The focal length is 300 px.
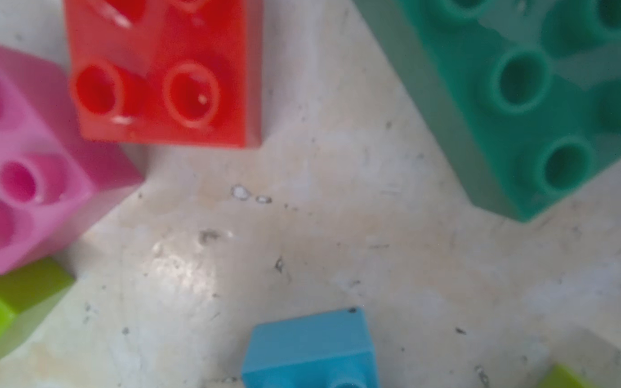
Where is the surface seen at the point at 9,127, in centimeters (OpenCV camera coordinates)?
(-5.8, -1.2, 5.9)

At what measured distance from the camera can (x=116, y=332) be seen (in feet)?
0.275

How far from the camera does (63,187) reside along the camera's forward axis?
61mm

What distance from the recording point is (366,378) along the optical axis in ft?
0.217

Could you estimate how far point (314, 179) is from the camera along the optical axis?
7.7 centimetres

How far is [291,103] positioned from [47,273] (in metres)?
0.076

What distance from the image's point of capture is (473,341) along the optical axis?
0.271 feet

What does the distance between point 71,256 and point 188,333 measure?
0.123 feet

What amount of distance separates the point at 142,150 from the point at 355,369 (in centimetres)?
7.1

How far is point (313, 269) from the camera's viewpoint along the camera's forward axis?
80 mm

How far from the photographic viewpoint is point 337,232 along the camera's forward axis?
79mm

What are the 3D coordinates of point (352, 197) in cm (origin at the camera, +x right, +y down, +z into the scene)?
(1.1, 0.1, 7.7)

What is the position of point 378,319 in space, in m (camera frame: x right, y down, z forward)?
(0.019, 0.033, 0.082)

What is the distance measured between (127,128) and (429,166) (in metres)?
0.066

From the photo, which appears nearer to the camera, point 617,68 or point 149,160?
point 617,68

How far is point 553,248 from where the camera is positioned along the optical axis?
0.257 ft

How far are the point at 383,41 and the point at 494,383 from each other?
3.62 inches

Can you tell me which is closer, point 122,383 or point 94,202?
point 94,202

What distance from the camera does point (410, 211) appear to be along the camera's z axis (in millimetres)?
78
